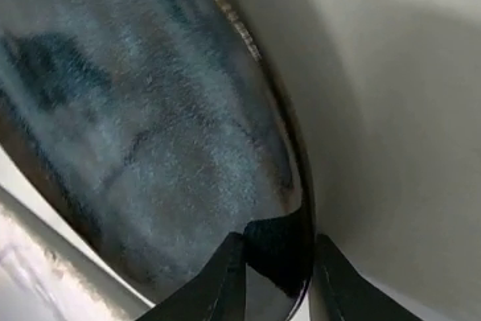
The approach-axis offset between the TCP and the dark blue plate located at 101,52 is 4.5 cm.
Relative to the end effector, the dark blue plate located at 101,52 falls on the left.
